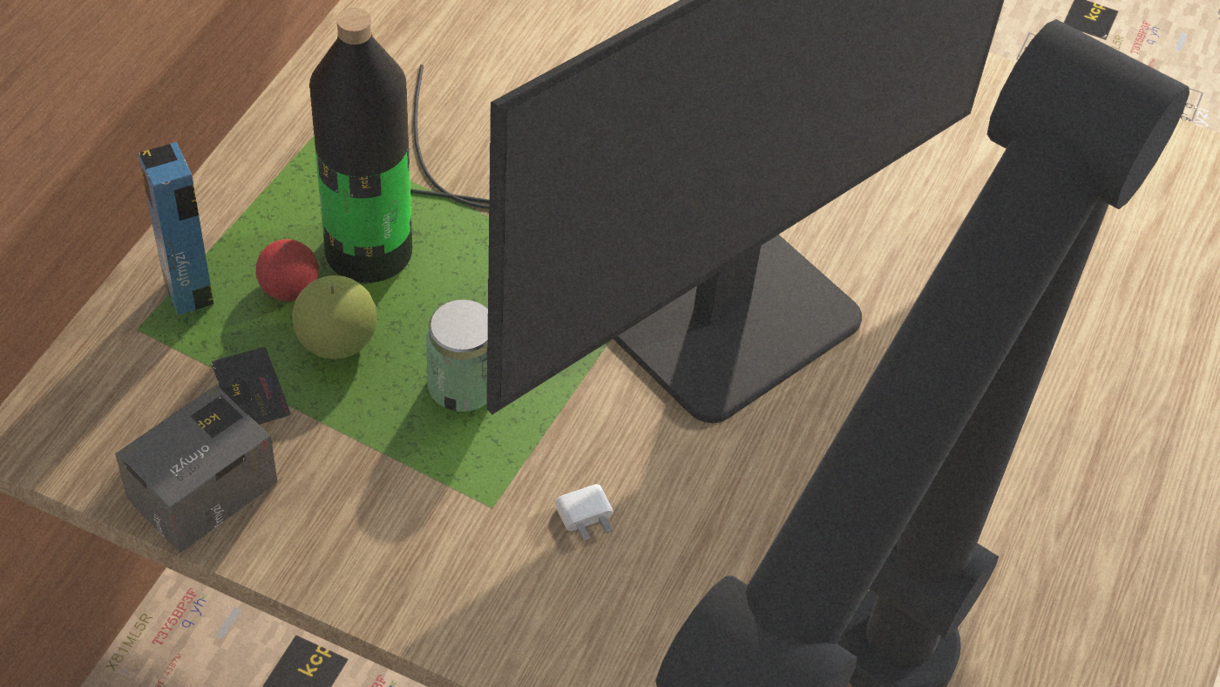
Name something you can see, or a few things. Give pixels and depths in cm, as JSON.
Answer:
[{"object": "box", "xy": [197, 467], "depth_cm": 164.5}, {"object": "monitor", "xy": [705, 184], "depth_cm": 163.9}]

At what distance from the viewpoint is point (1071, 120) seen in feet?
3.515

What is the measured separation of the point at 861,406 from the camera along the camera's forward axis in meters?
1.087

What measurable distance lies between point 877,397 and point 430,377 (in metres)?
0.759

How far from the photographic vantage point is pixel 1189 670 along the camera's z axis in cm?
166.6

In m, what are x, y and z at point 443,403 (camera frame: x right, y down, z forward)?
(-0.157, 0.056, 1.780)

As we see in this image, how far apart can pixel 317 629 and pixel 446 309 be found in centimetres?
31.3

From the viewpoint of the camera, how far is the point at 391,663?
1.641 metres

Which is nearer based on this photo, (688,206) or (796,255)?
(688,206)

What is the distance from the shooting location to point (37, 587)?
235.8 cm

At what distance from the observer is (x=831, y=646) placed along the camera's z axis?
3.513ft

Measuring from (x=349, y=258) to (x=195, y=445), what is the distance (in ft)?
0.925

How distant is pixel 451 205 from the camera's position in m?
1.948

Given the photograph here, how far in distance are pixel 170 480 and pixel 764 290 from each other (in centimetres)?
61.8

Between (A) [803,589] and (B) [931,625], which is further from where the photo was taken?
(B) [931,625]

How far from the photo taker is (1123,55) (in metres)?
1.090

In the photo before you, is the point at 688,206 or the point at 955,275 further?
the point at 688,206

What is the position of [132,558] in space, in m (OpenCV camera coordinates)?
(-0.656, 0.295, 2.595)
